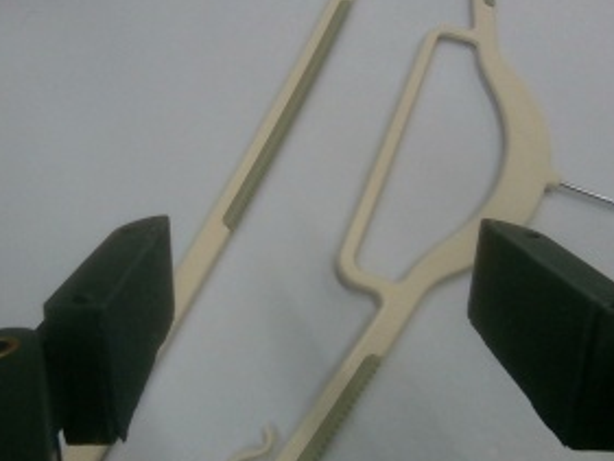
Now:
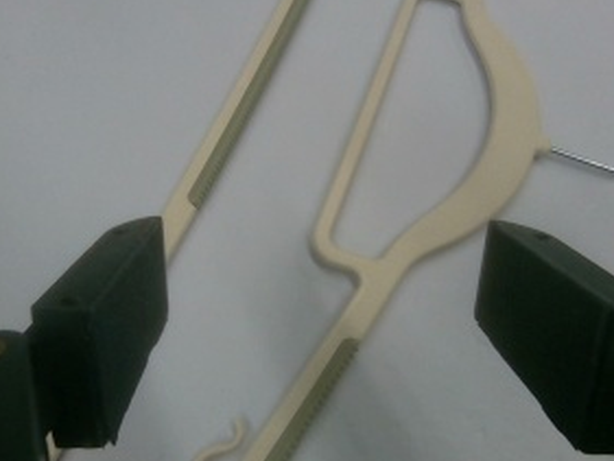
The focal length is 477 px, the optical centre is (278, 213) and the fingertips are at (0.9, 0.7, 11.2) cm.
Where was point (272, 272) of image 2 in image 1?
[299, 291]
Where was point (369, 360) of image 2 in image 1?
[391, 375]
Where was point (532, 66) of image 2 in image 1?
[543, 105]
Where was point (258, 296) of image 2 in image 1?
[287, 313]
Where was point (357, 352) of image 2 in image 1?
[379, 368]
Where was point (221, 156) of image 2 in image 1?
[254, 182]
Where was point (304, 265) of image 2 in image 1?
[330, 286]
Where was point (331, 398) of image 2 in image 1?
[355, 410]
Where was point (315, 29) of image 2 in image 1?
[341, 66]
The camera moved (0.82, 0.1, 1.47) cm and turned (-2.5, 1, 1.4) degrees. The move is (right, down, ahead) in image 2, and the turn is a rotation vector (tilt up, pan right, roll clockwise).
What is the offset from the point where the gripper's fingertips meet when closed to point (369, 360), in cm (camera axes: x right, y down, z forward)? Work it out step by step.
Same point in image 1: (391, 375)
Lens distortion: small
Without the rotation = (391, 375) rotated by (2.5, -1, -1.4) degrees = (384, 349)
Disparity in x = 384 - 369 = 15 px
Pixels from centre = 384 - 278 = 106 px
Depth = (focal length · move right - pixels from centre · move ahead) / disparity = (477 · 0.82 - 106 · 1.47) / 15 = (391.14 - 155.82) / 15 = 235.32 / 15 = 15.7 cm
Right of the camera = (x - centre x) · depth / focal length = (369 - 278) · 15.7 / 477 = 3.0 cm
Down from the camera = (y - centre y) · depth / focal length = (360 - 213) · 15.7 / 477 = 4.8 cm
Offset = (right, down, depth) - fingertips = (3.0, 4.8, 15.7) - (0.9, 0.7, 11.2) = (2.1, 4.1, 4.5) cm
Is that point where the fingertips would close? no
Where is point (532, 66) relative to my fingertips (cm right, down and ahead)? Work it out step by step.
Same point in image 1: (543, 105)
Lens distortion: small
Without the rotation = (543, 105) rotated by (2.5, -1, -1.4) degrees = (532, 78)
Disparity in y = 78 - 66 = 12 px
Pixels from centre = 78 - 213 = -135 px
Depth = (focal length · move down - pixels from centre · move ahead) / disparity = (477 · 0.1 - (-135) · 1.47) / 12 = (47.7 - (-198.45)) / 12 = 246.15 / 12 = 20.5 cm
Right of the camera = (x - centre x) · depth / focal length = (532 - 278) · 20.5 / 477 = 10.9 cm
Down from the camera = (y - centre y) · depth / focal length = (66 - 213) · 20.5 / 477 = -6.3 cm
Offset = (right, down, depth) - fingertips = (10.9, -6.3, 20.5) - (0.9, 0.7, 11.2) = (10.0, -7.0, 9.3) cm
Is that point where the fingertips would close? no
